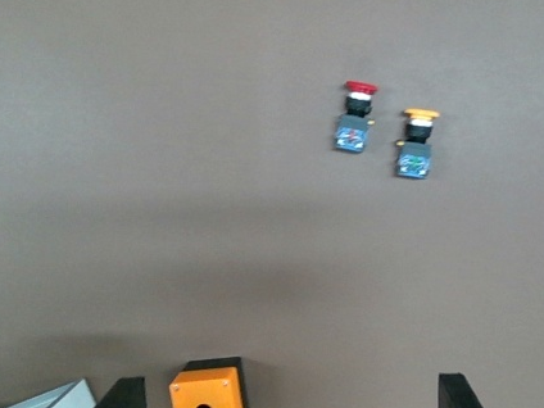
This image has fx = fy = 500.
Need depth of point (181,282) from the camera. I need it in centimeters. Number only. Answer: 63.9
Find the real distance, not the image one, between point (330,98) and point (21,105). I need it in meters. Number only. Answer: 0.384
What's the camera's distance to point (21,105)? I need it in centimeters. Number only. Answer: 64.8
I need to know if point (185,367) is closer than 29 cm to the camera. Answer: No.
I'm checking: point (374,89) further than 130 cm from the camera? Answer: No.
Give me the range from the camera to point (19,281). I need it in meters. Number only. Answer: 0.676
